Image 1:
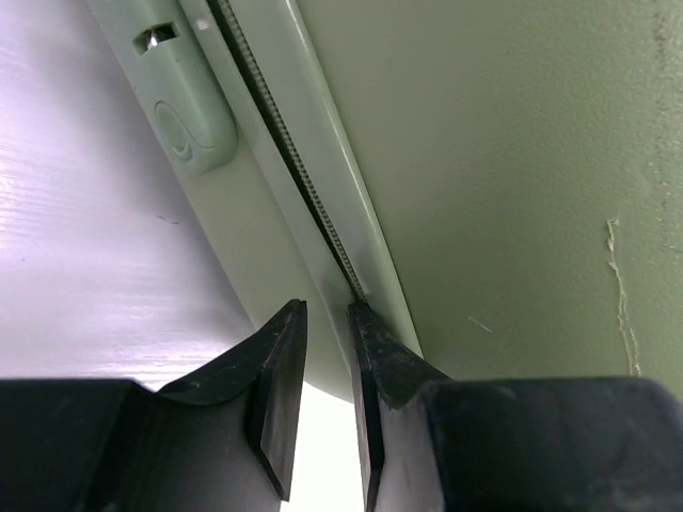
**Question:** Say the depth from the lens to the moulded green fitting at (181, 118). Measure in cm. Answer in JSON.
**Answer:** {"value_cm": 12.2}

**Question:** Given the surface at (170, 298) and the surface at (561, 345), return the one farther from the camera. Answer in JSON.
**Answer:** {"value": "surface at (170, 298)"}

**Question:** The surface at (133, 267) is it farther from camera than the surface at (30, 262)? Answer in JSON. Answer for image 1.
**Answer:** {"value": true}

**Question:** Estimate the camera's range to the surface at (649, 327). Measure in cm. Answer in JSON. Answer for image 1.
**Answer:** {"value_cm": 10.8}

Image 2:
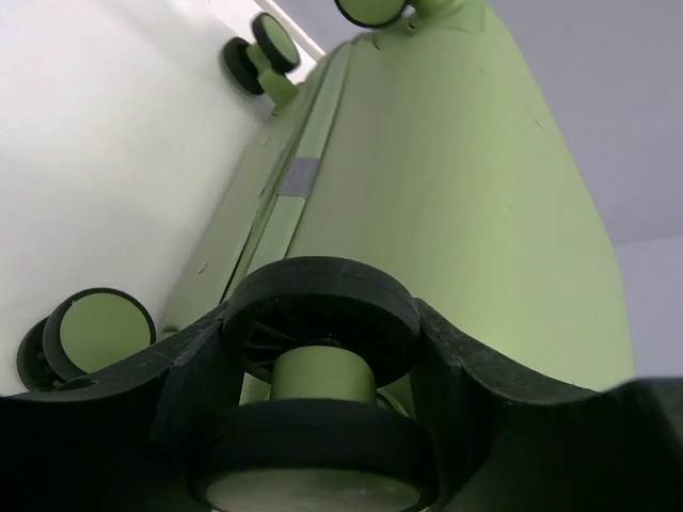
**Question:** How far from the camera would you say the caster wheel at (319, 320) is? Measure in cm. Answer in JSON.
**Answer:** {"value_cm": 10.4}

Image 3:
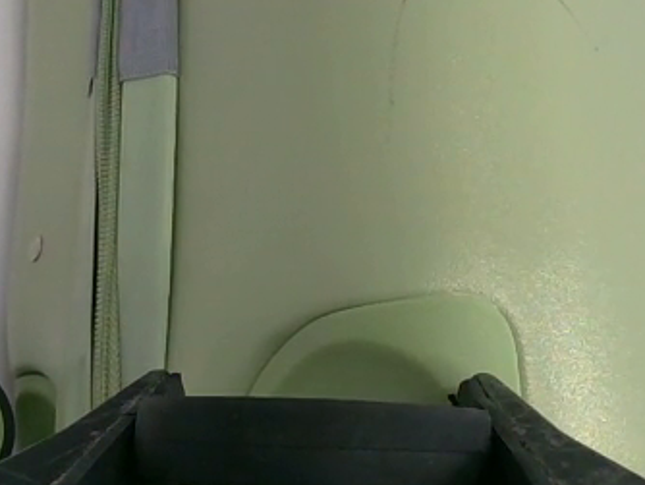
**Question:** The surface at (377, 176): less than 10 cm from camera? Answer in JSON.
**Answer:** {"value": false}

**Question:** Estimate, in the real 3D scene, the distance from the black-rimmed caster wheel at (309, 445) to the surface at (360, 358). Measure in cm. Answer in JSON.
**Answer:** {"value_cm": 5.4}

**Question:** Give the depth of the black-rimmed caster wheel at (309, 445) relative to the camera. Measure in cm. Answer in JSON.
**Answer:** {"value_cm": 10.2}

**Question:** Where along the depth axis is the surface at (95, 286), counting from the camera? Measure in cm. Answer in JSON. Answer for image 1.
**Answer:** {"value_cm": 18.4}

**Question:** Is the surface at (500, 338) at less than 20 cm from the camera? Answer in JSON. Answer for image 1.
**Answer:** {"value": true}

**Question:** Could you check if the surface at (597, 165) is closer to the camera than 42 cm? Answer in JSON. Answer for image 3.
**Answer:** {"value": true}

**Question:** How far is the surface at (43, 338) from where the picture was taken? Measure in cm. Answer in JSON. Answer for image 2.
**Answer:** {"value_cm": 20.7}

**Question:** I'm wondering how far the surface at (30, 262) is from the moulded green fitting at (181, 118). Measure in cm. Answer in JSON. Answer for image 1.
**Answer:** {"value_cm": 10.0}

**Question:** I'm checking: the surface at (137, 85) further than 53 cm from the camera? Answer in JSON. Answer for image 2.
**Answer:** {"value": false}

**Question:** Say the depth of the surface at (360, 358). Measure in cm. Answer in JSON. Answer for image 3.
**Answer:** {"value_cm": 15.5}

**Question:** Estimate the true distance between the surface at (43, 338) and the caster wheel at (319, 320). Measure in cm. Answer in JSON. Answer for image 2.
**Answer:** {"value_cm": 18.0}

